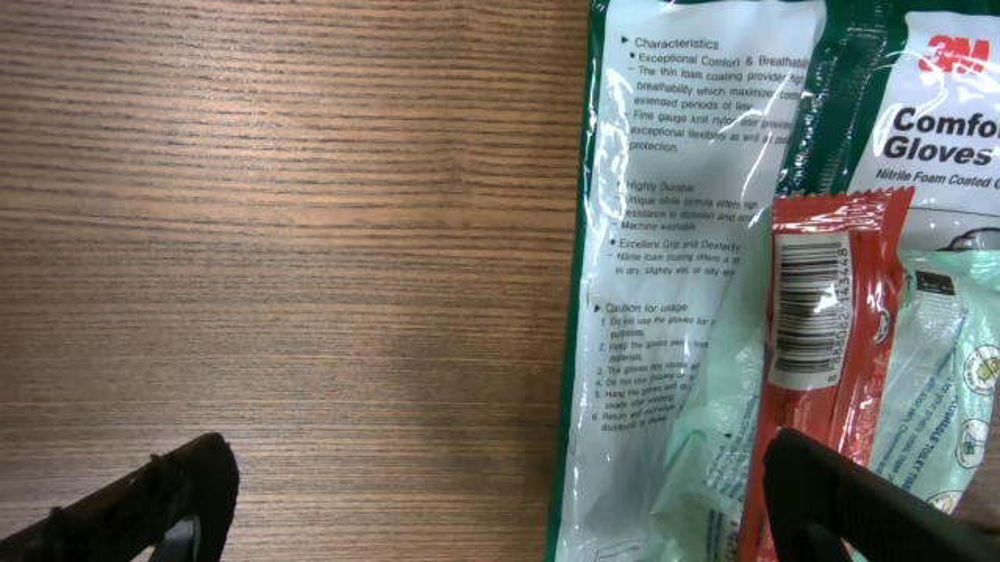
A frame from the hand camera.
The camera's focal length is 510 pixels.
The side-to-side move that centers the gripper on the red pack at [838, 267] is 0.067 metres to the right.
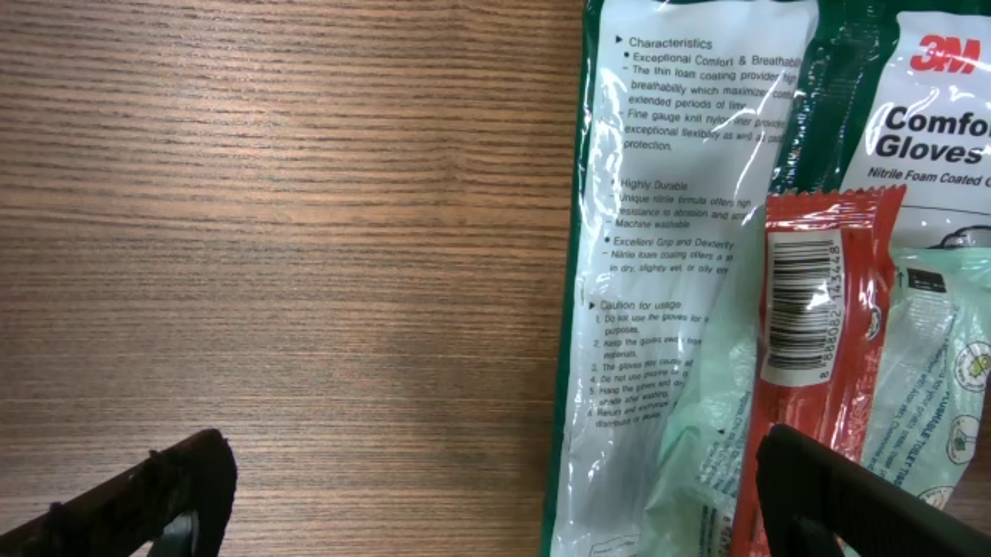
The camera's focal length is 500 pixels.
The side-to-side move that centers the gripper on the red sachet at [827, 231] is 0.065 metres to the right.
